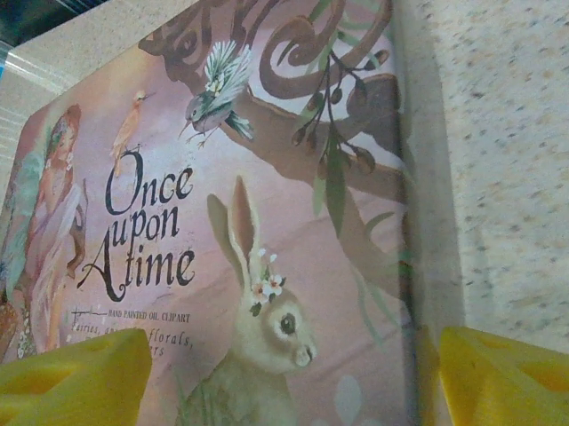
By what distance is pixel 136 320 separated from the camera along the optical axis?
4.49 inches

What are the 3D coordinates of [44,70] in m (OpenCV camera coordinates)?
(-0.353, -0.214, 0.503)

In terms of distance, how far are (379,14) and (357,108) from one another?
0.088 ft

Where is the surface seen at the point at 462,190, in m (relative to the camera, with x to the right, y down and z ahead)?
(0.074, -0.011, 0.145)

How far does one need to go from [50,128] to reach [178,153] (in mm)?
120

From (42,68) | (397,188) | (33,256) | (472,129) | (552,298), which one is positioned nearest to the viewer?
(397,188)

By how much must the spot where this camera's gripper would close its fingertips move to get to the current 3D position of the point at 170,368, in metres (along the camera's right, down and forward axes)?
(-0.035, 0.010, 0.007)

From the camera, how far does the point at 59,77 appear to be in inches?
18.04

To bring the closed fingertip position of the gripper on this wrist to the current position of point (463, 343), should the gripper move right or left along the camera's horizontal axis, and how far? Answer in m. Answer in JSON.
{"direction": "right", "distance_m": 0.040}

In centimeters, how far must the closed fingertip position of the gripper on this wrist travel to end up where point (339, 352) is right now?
2.0

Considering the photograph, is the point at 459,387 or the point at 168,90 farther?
the point at 168,90

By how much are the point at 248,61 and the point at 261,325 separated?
81mm

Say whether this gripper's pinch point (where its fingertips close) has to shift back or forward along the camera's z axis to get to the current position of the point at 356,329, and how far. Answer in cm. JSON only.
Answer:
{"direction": "back", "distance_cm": 1.7}

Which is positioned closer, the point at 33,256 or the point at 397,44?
the point at 397,44

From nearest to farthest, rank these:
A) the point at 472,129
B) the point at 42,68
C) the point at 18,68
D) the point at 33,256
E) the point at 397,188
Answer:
1. the point at 397,188
2. the point at 472,129
3. the point at 33,256
4. the point at 42,68
5. the point at 18,68

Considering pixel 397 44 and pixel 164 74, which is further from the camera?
pixel 164 74

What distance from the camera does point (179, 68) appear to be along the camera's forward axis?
13.1 centimetres

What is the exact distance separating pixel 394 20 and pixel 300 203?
53mm

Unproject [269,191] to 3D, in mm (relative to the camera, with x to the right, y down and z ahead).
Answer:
(-4, -7, 96)

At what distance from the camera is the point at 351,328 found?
7.6 centimetres

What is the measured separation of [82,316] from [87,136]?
84 mm

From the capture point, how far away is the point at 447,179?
15.0 centimetres

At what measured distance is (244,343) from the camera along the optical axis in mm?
89

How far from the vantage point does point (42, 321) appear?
15.2 centimetres

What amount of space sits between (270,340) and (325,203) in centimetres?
3.6

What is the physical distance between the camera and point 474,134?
0.147 metres

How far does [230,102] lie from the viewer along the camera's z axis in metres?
0.112
